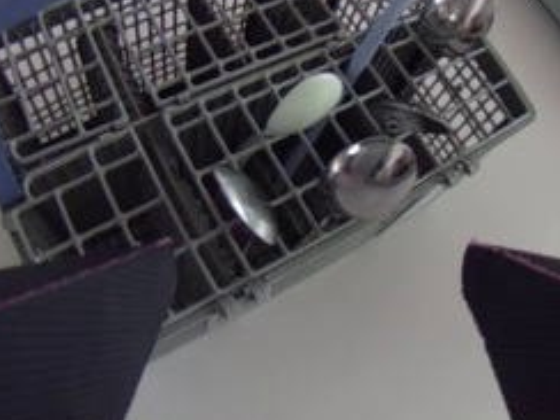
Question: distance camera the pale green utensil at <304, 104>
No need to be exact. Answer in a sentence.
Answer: The pale green utensil at <304, 104> sits 0.15 metres from the camera.

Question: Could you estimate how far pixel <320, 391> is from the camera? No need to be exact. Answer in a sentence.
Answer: The distance between the camera and pixel <320, 391> comes out to 0.28 metres.

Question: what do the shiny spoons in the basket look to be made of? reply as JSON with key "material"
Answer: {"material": "metal"}

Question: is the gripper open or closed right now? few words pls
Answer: open, jaws apart

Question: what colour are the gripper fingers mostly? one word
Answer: black

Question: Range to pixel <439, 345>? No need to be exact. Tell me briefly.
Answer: The camera sees pixel <439, 345> at a depth of 0.30 metres.

